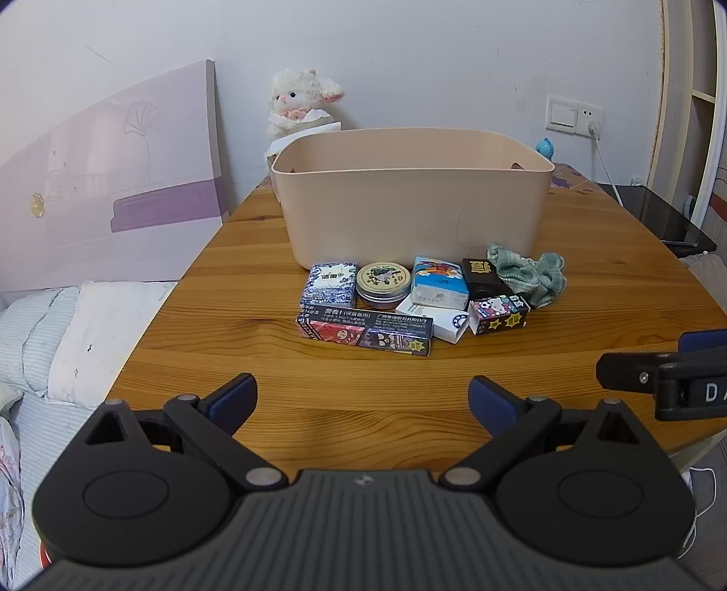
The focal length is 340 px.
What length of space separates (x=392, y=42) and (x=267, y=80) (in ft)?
0.97

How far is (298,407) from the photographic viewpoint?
0.24 metres

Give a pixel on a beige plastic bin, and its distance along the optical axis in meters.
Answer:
(411, 204), 0.300 meters

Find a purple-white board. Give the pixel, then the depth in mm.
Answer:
(109, 181), 687 mm

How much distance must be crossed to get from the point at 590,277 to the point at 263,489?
40.9cm

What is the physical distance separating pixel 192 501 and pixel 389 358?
0.747 ft

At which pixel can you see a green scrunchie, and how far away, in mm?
(530,272), 280 mm

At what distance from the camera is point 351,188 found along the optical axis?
0.29 meters

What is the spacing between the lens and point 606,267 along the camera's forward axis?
35.4 centimetres

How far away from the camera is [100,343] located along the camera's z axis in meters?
0.69

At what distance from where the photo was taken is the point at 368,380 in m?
0.26

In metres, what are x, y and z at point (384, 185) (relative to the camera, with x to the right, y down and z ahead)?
(0.018, -0.099, 0.289)

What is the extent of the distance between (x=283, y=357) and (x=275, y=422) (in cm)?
6.4

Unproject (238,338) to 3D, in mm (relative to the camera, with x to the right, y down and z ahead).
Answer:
(-117, 37, 297)

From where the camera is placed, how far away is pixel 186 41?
0.55 meters

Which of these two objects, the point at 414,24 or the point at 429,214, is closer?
the point at 429,214

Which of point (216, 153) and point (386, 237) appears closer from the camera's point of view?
point (386, 237)

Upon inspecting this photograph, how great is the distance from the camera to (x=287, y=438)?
216mm

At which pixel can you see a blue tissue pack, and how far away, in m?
(440,283), 0.285 m

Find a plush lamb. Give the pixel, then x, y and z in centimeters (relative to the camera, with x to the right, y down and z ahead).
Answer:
(300, 104), at (-12.6, -38.2, 58.2)

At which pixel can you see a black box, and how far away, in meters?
(482, 274), 0.299 meters

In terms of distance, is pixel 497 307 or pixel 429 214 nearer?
pixel 497 307

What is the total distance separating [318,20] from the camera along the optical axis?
0.55 meters
